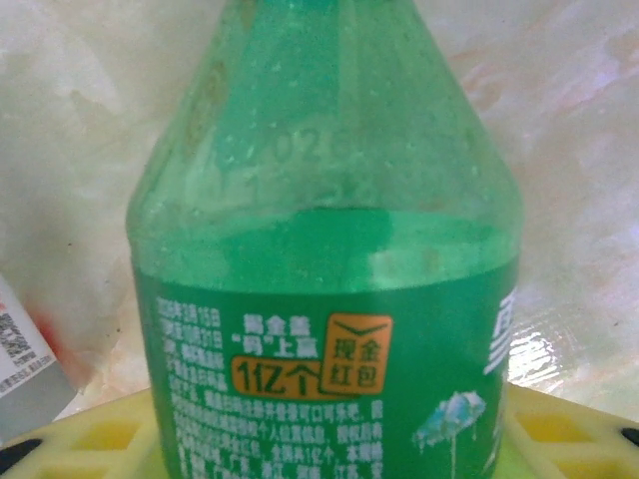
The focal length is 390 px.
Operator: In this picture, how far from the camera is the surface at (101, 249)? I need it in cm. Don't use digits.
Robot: eleven centimetres
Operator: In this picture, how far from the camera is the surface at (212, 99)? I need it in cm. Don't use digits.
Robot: ten centimetres
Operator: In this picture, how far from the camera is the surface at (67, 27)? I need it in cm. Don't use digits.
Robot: ten centimetres
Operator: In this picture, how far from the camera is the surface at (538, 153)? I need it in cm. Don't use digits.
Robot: nine centimetres
